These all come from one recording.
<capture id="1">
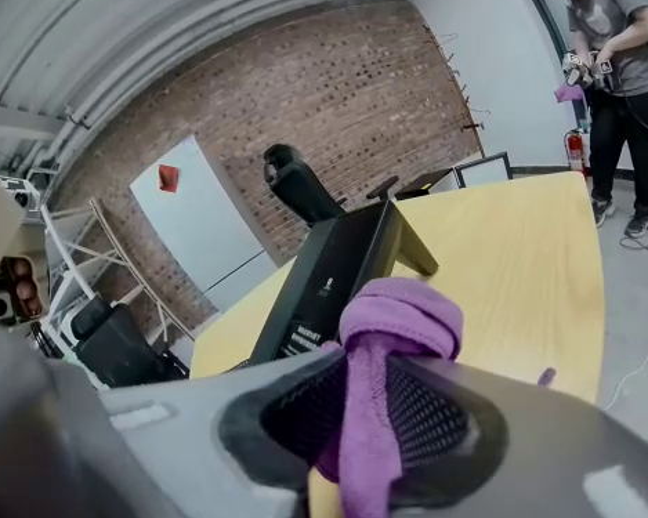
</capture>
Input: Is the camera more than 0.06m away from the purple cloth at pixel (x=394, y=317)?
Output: Yes
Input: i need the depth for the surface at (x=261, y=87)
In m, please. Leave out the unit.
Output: 1.46
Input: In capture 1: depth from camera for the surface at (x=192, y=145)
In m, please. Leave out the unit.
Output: 1.05
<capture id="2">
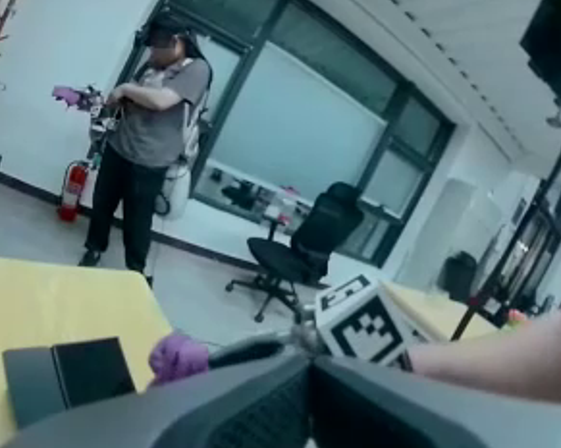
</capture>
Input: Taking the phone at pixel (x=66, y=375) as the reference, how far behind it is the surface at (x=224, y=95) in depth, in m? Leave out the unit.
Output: 2.15
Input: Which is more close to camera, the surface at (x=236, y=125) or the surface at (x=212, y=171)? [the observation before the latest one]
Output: surface at (x=212, y=171)
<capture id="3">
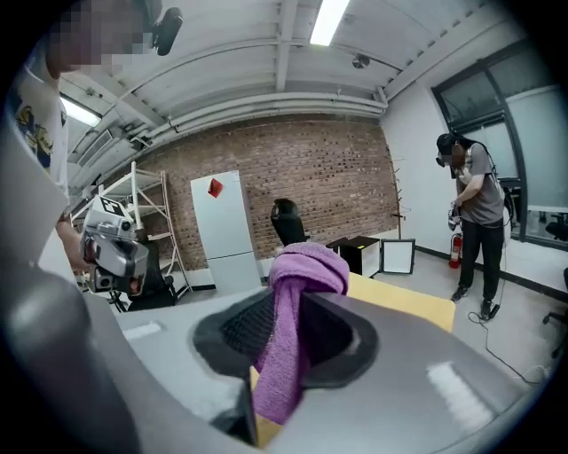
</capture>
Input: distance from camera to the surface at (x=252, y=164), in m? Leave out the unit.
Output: 1.73
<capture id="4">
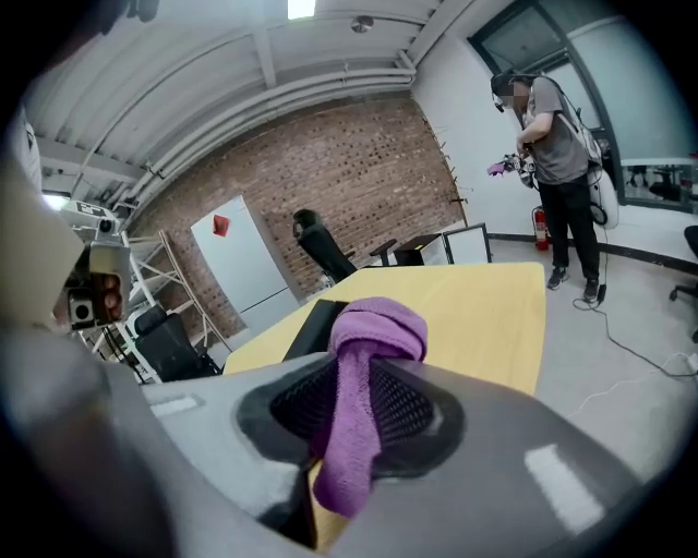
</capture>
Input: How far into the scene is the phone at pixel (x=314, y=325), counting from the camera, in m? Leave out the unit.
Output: 0.20
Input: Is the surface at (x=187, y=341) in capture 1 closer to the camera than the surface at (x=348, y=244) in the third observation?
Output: No
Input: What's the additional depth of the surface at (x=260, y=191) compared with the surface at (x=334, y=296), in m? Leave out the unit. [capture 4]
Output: 0.99
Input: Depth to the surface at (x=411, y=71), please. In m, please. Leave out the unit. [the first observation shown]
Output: 1.50
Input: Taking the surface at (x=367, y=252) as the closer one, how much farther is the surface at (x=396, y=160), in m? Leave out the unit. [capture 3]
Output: 0.49
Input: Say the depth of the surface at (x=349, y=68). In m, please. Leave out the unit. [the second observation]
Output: 2.62
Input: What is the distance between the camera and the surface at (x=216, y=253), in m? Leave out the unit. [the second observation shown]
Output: 2.52
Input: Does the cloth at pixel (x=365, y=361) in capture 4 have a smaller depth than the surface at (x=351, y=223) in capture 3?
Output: Yes
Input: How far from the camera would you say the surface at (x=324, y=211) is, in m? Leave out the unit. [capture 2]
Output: 2.21
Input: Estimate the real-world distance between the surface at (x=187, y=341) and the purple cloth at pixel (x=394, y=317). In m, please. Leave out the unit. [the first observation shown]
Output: 2.52
